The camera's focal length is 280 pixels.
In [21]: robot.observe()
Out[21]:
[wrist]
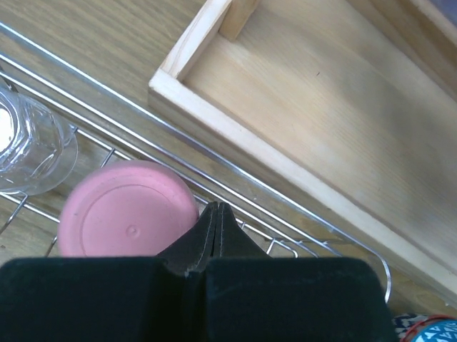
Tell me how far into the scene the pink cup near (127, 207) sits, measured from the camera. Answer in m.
0.111
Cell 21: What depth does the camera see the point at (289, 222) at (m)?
0.276
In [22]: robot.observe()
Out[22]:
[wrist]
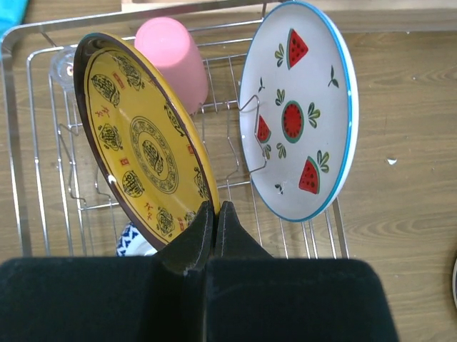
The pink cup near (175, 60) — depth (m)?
0.259
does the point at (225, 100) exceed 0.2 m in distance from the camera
yes
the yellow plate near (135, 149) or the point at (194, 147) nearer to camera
point at (194, 147)
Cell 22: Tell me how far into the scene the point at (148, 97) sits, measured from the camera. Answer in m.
0.170
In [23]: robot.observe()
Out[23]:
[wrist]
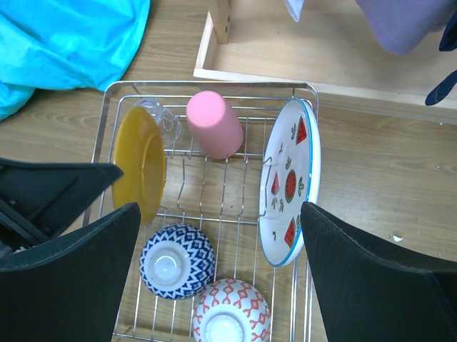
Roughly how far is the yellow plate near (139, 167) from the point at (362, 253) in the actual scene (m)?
0.247
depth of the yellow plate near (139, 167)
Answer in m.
0.288
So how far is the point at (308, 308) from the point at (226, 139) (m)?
0.284
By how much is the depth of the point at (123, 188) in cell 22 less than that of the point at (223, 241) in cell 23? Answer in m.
0.235
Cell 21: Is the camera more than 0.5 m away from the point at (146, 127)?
no
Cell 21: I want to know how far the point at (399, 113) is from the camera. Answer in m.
0.317
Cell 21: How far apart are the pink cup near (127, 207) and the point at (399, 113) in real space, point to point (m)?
0.323
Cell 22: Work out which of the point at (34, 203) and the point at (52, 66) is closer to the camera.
point at (52, 66)
